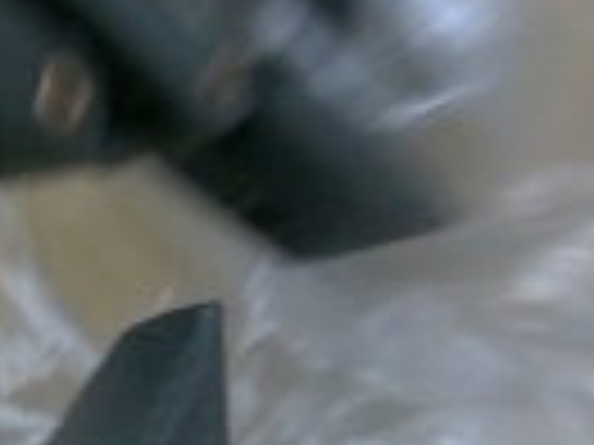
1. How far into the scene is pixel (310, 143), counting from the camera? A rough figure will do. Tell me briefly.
Along the camera's viewing axis, pixel (310, 143) is 5 inches out.
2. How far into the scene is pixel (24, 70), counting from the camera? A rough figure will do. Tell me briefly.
Along the camera's viewing axis, pixel (24, 70) is 4 inches out.
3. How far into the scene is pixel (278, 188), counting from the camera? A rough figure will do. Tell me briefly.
Along the camera's viewing axis, pixel (278, 188) is 5 inches out.
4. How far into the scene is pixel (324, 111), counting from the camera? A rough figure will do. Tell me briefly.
Along the camera's viewing axis, pixel (324, 111) is 5 inches out.
